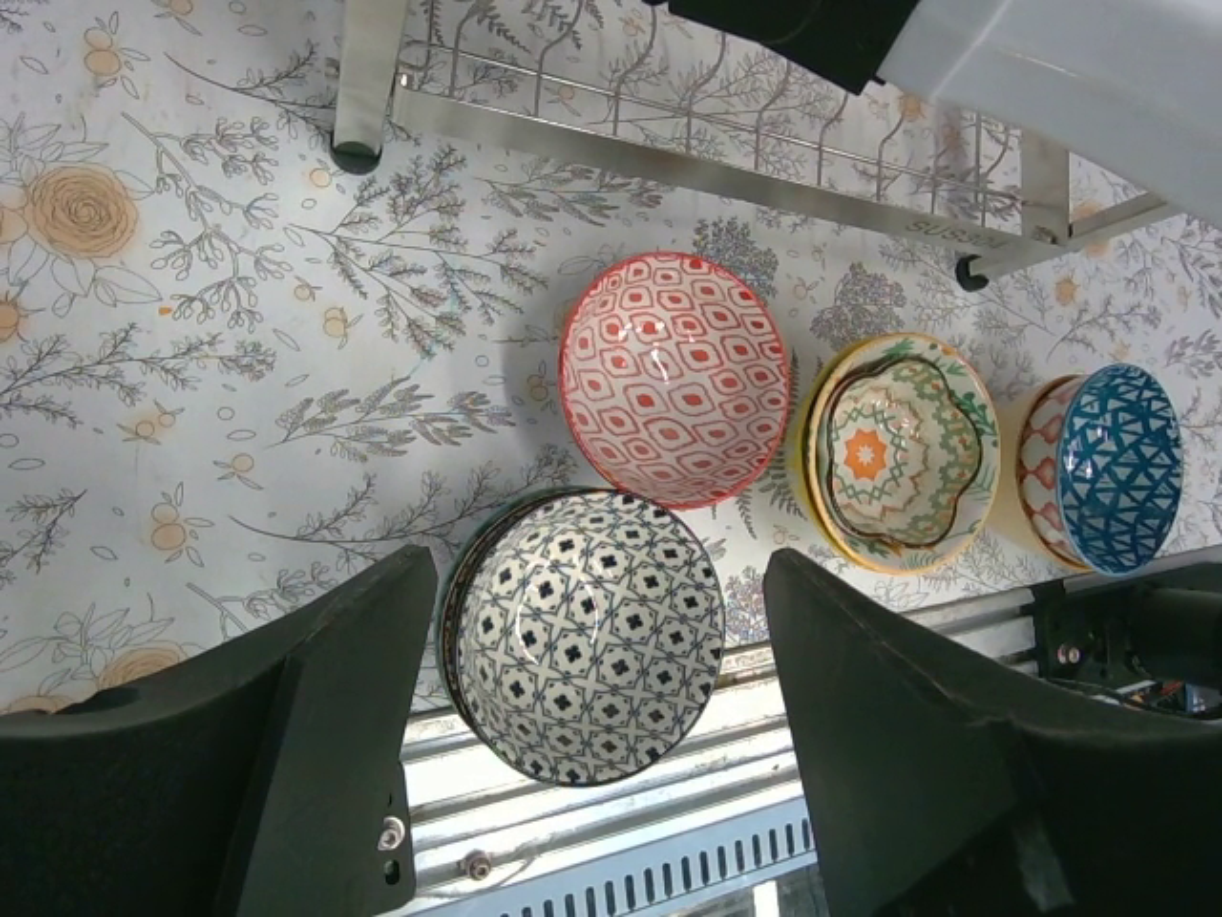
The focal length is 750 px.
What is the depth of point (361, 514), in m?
0.34
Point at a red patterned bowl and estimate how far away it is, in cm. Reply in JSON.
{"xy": [673, 352], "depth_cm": 38.4}
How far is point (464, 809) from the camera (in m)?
0.35
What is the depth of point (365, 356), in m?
0.34
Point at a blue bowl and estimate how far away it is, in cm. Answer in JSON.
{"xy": [1117, 449], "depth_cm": 44.2}
